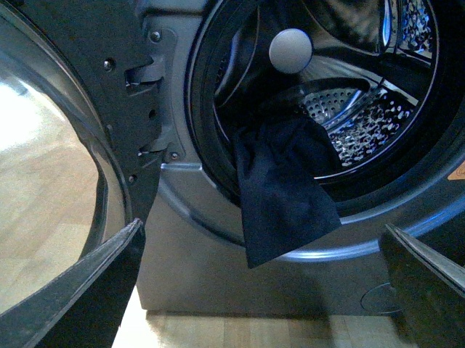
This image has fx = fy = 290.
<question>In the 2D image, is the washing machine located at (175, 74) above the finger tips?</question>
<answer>Yes.</answer>
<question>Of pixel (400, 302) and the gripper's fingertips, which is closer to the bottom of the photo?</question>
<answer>Pixel (400, 302).</answer>
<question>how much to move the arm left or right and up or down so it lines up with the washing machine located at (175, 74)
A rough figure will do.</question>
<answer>Left 74 mm, then up 6 mm.</answer>
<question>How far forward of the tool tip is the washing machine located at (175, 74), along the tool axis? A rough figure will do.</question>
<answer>263 mm.</answer>
